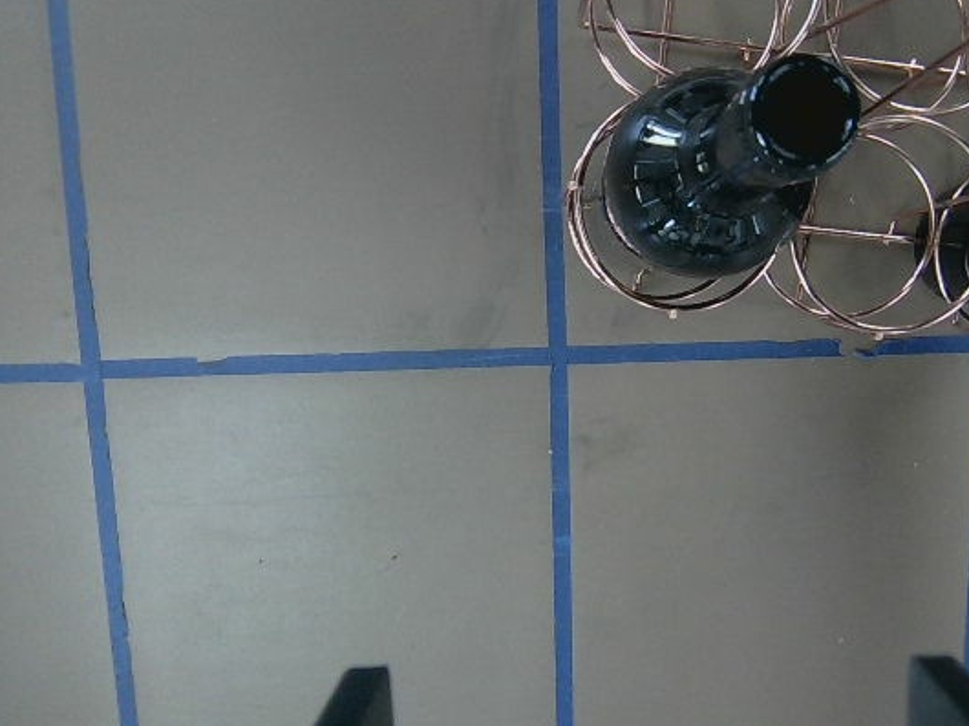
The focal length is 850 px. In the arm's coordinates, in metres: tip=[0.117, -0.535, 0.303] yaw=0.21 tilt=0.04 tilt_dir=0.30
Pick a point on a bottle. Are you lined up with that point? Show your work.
Bottle: pixel (717, 156)
Going straight down, the gripper lands at: (582, 425)
Error right in the picture ≈ 0.032 m
Error up in the picture ≈ 0.110 m
Picture right, in the arm's axes = (cos(yaw), sin(yaw)) = (cos(0.21), sin(0.21)) = (0.978, 0.208)
Picture up, in the arm's axes = (-sin(yaw), cos(yaw)) = (-0.208, 0.978)
Move = error right · picture right + error up · picture up = 0.032 · (0.978, 0.208) + 0.110 · (-0.208, 0.978) = (0.008, 0.114) m
New position = tip + move = (0.117, -0.535) + (0.008, 0.114) = (0.125, -0.421) m
Distance to move = √(0.008² + 0.114²) = 0.114 m
Lined up (within 0.02 m)? 0.114 ≥ 0.02, so no
